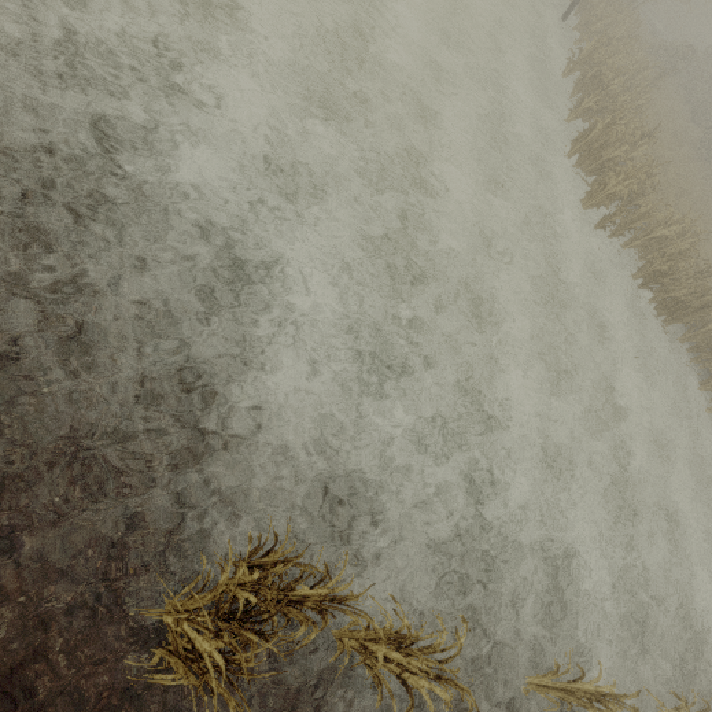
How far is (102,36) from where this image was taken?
607 cm

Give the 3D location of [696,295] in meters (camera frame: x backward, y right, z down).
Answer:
(-13.77, 10.48, -1.84)

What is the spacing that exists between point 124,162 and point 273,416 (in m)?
3.71

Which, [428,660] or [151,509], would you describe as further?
[151,509]

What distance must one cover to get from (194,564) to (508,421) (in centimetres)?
607

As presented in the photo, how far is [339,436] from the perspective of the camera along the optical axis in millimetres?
5949

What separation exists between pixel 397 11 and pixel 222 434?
12484 mm

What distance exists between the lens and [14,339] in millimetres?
4140

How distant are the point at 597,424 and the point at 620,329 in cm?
410

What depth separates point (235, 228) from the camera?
20.4ft

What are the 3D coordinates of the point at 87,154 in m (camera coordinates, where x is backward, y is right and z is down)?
(-5.29, -3.24, -2.42)

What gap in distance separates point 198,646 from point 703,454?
1515cm

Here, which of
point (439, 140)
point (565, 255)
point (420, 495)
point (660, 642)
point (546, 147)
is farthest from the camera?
point (546, 147)

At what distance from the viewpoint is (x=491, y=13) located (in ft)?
53.7

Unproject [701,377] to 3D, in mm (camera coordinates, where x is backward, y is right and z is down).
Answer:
(-15277, 11879, 778)

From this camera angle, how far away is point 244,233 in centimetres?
627

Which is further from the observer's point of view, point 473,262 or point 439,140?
point 439,140

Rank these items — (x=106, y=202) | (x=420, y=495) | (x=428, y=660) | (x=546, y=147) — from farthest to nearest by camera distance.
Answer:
(x=546, y=147)
(x=420, y=495)
(x=106, y=202)
(x=428, y=660)

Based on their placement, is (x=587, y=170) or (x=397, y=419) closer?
(x=397, y=419)

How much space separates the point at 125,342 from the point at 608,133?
15.7m

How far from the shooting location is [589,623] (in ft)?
24.7

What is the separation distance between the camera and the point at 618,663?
7568 millimetres
